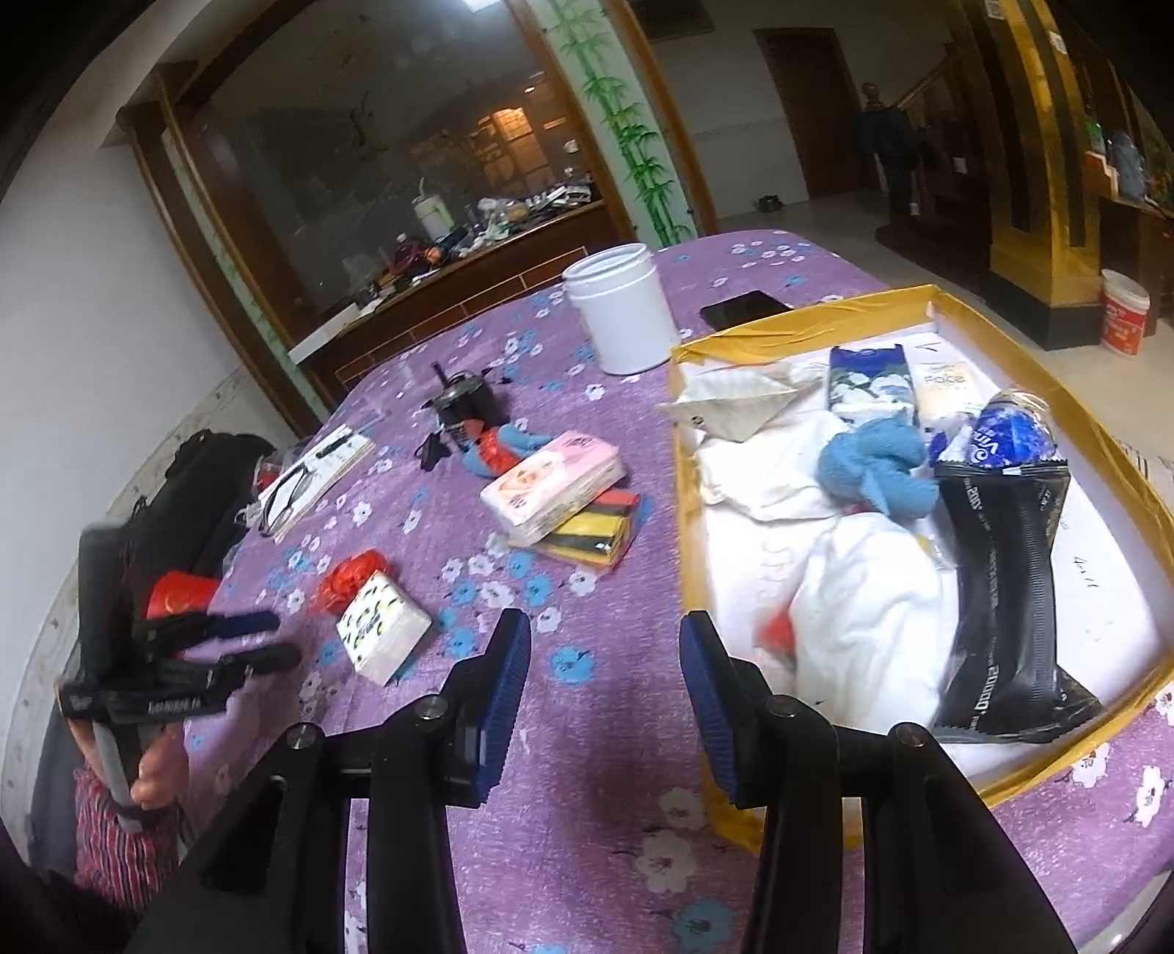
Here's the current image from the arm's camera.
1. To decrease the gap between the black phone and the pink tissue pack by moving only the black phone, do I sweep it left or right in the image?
Left.
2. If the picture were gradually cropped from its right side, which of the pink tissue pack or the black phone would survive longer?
The pink tissue pack.
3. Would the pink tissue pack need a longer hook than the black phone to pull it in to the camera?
No.
